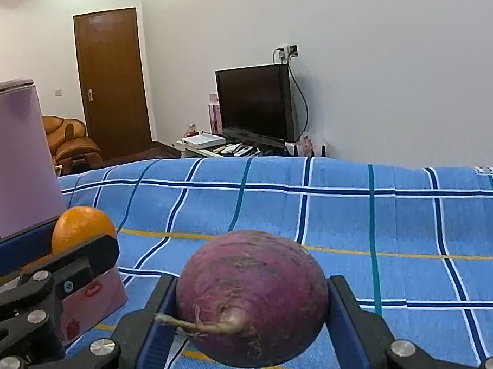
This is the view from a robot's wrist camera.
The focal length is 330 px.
> If I tell you to grab whichever is farther right in the image, which do you take, the tall pink cylinder at pixel (18, 187) or the purple round fruit at pixel (250, 292)?
the purple round fruit
> Someone faces the lens and wants the purple round fruit at pixel (250, 292). Starting from the tall pink cylinder at pixel (18, 187), which way should they reach, their left or right?
left
